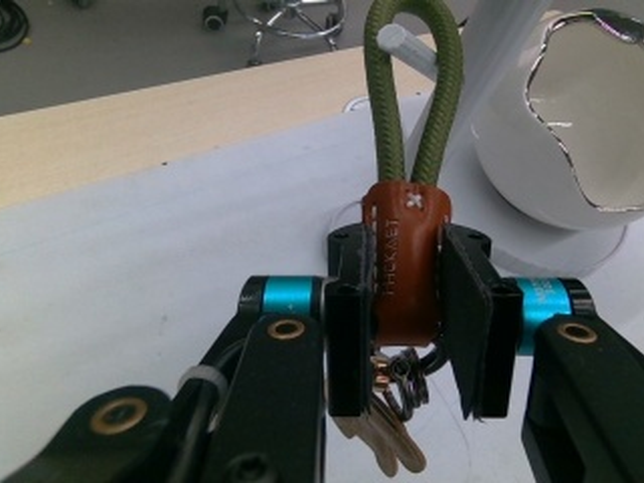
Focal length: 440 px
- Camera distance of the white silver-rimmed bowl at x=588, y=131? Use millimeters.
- 291mm
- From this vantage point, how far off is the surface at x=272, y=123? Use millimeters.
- 327mm
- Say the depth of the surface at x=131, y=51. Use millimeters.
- 1164mm
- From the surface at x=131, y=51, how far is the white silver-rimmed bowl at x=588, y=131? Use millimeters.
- 1176mm
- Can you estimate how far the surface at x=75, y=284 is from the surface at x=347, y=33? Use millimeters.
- 1254mm
